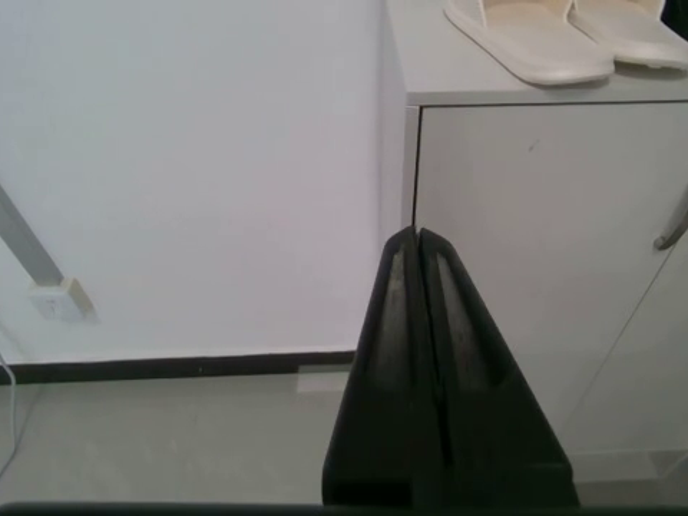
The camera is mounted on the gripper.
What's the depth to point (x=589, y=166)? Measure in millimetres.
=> 246
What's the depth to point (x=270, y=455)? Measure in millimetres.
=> 641
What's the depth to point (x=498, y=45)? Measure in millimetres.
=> 234
